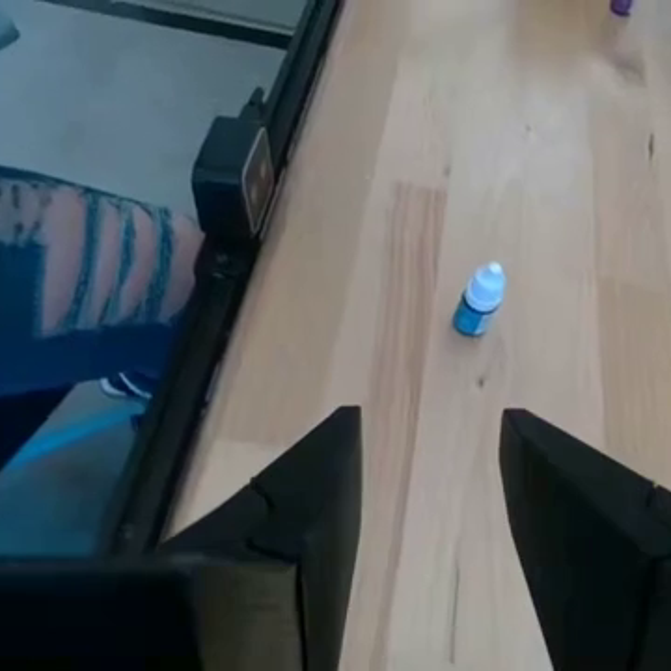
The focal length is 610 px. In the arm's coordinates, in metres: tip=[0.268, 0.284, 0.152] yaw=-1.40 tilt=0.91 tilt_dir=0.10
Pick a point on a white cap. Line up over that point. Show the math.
White cap: pixel (485, 289)
Going straight down, the gripper lands at: (370, 586)
Gap right in the picture: about 0.051 m
Gap up in the picture: about 0.129 m
Picture right, in the arm's axes = (cos(yaw), sin(yaw)) = (cos(-1.40), sin(-1.40)) = (0.170, -0.985)
Picture up, in the arm's axes = (-sin(yaw), cos(yaw)) = (0.985, 0.170)
Move = gap right * picture right + gap up * picture up = 0.051 * (0.170, -0.985) + 0.129 * (0.985, 0.170) = (0.136, -0.028) m
Target = tip + move = (0.268, 0.284) + (0.136, -0.028) = (0.404, 0.256) m
Length of the move = sqrt(0.136^2 + (-0.028)^2) = 0.139 m
Lined up already (within 0.02 m)? 0.139 >= 0.02, so no
